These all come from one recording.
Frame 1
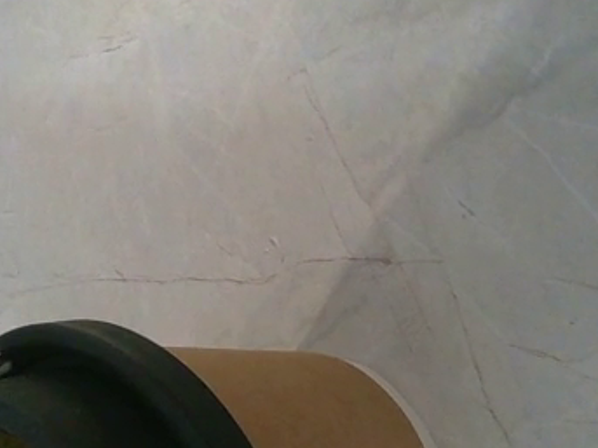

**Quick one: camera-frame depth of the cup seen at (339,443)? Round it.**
5 in

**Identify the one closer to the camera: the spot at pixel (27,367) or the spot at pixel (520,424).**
The spot at pixel (27,367)

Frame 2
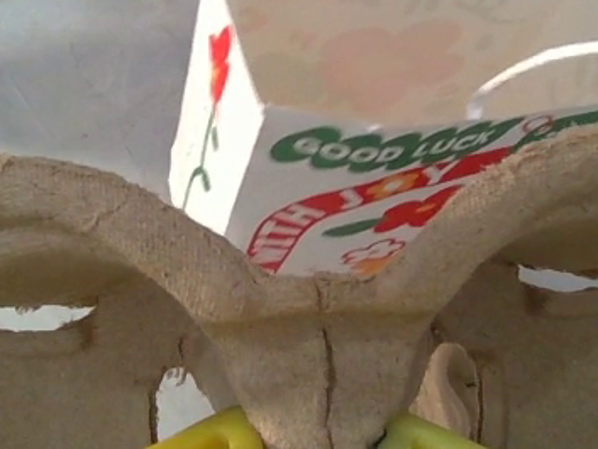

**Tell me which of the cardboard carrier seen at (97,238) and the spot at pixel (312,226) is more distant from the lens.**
The spot at pixel (312,226)

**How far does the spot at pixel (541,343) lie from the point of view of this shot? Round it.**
5 in

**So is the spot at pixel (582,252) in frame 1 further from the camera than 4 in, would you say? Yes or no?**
Yes

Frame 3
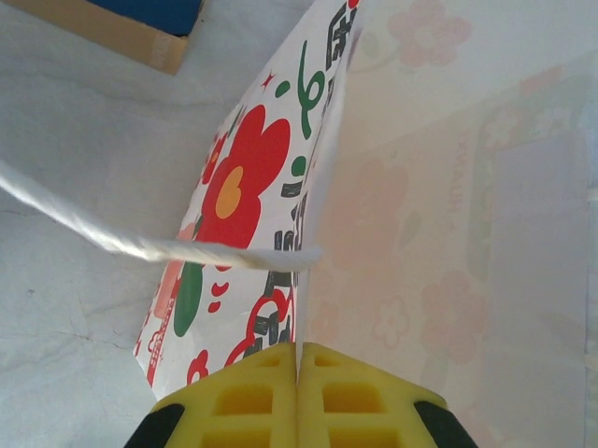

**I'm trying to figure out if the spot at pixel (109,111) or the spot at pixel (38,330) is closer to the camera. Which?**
The spot at pixel (38,330)

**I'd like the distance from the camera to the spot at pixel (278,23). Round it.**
17 in

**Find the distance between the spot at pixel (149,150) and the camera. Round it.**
13 in

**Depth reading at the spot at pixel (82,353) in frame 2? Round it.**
5 in

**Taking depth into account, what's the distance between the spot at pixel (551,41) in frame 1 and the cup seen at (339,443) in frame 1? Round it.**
4 in

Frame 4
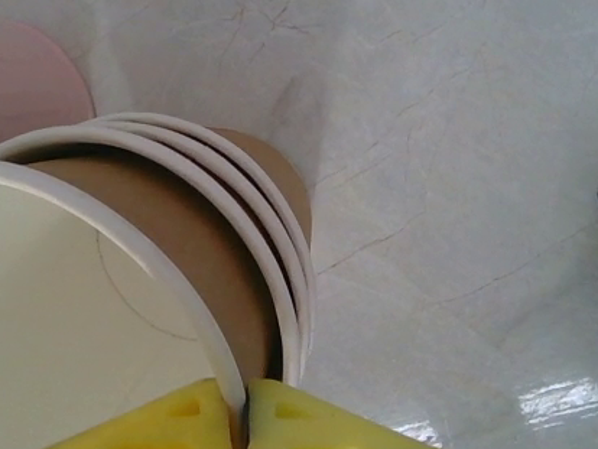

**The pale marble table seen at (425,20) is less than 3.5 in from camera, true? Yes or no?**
No

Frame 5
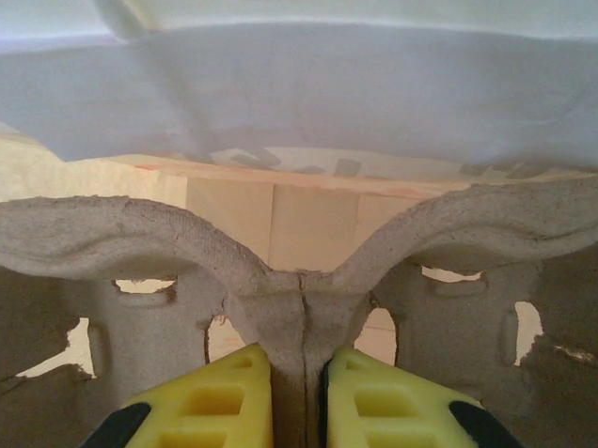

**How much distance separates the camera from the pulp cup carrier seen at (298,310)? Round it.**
3 in

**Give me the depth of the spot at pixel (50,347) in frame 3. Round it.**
11 in

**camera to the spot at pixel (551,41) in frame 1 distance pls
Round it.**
6 in

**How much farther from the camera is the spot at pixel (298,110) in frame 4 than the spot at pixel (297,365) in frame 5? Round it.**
6 in

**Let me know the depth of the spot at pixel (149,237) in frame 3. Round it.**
13 in

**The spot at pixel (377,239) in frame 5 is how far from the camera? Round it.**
3 in

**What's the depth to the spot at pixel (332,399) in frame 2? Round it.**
3 in

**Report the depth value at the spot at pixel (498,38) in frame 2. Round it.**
11 in

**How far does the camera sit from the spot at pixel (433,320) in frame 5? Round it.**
5 in

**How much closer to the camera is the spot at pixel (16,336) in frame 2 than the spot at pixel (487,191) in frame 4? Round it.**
4 in

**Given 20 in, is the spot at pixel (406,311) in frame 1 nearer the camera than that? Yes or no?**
Yes

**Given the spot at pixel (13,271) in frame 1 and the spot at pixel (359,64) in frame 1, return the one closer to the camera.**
The spot at pixel (359,64) in frame 1

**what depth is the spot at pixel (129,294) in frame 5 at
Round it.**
5 in

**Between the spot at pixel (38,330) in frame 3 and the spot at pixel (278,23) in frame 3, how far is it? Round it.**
16 in

